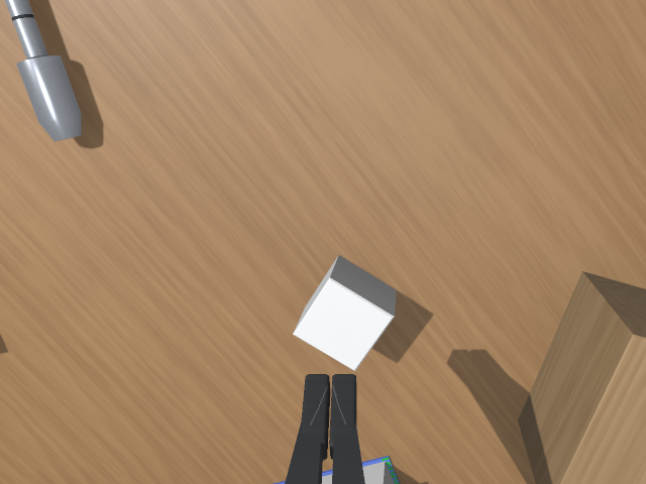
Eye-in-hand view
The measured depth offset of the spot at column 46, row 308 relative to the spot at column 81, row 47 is 3.4 centimeters.
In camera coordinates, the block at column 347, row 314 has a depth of 17.7 centimeters.
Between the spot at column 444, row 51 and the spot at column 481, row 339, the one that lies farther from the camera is the spot at column 481, row 339.
